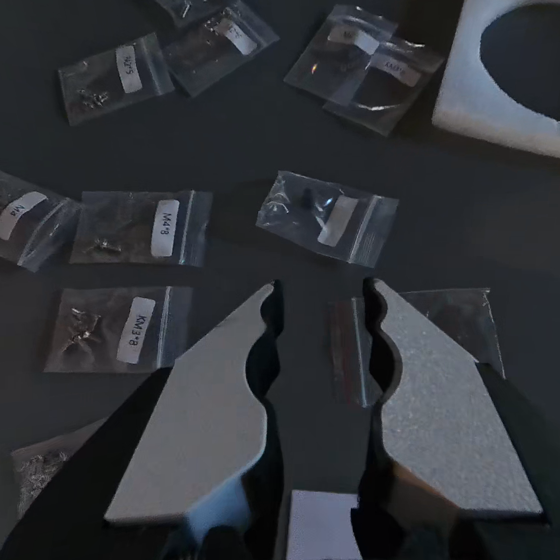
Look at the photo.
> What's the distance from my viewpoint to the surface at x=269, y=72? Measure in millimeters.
237 mm
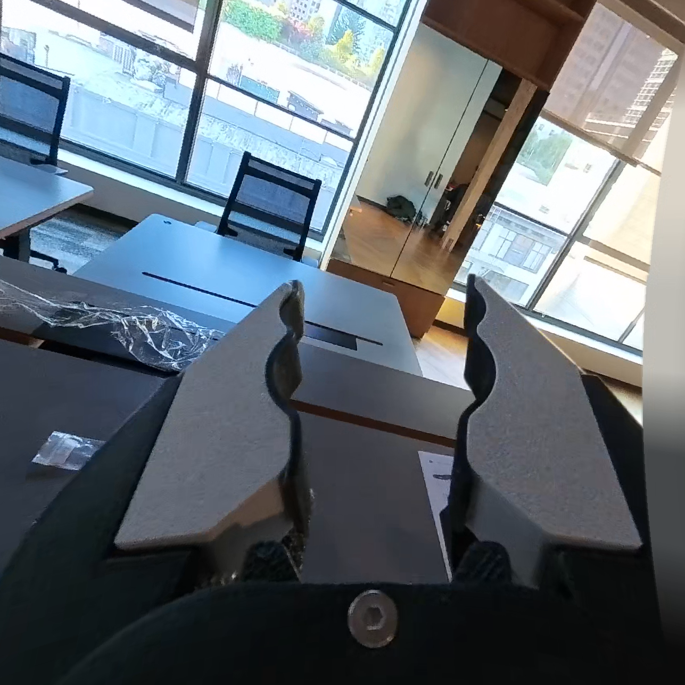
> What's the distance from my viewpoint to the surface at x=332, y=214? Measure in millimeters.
3615 mm
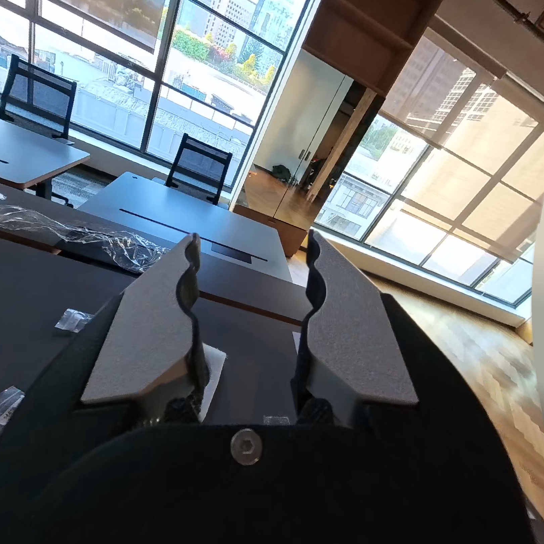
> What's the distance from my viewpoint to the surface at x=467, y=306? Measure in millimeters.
5002 mm
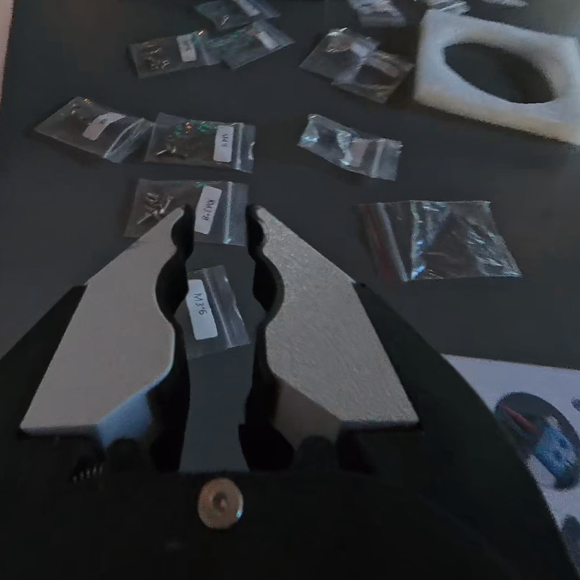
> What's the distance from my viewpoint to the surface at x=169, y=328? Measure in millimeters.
80 mm
